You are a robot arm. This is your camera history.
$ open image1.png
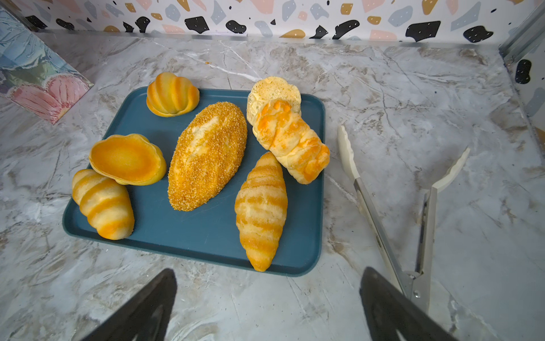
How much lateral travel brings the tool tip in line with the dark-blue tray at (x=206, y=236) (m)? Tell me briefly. 0.082 metres to the left or so.
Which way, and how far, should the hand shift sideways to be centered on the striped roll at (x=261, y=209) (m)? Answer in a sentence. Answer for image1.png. I'd say 0.006 metres to the left.
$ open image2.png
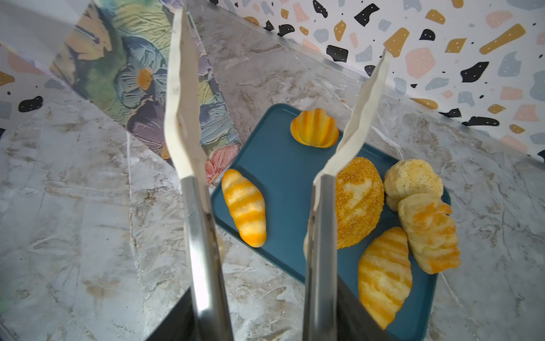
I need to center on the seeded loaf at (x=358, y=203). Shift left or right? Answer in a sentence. Pretty sure it's right.
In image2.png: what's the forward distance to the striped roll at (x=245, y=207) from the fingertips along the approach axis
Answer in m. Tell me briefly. Approximately 0.187 metres.
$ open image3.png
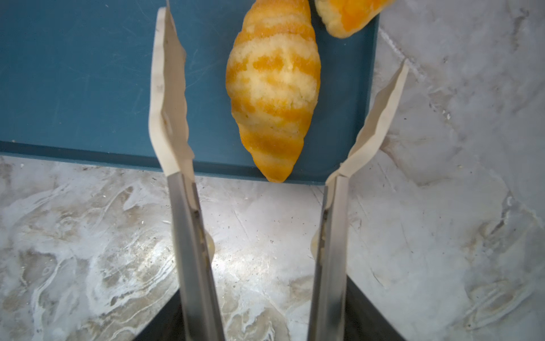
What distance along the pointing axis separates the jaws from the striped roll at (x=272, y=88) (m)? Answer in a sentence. I'd say 0.066 metres.
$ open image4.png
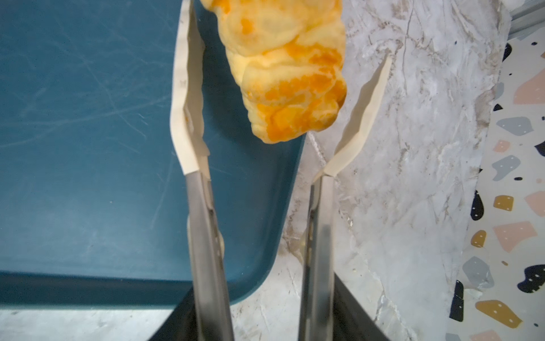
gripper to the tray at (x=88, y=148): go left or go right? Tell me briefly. The tray at (x=88, y=148)? left.
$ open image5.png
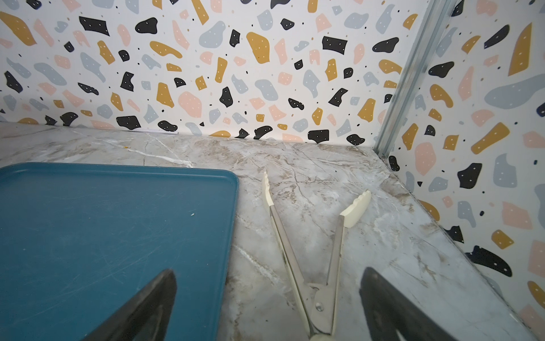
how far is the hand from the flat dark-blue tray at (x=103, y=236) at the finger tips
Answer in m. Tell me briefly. Approximately 0.236 metres.
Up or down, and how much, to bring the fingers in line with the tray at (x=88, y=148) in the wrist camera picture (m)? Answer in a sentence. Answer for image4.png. The tray at (x=88, y=148) is 0.051 metres up.
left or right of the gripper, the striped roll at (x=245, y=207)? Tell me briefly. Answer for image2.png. Hmm, left.
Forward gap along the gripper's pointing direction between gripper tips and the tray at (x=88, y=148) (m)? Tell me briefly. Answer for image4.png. Roughly 0.036 metres.
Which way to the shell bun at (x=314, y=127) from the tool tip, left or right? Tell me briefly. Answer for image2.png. Right!
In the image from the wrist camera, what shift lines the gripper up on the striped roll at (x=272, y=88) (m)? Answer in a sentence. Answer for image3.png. You'd go 0.005 metres to the right and 0.076 metres up.
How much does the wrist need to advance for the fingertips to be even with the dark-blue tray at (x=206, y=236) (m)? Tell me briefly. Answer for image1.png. Close to 0.136 metres.
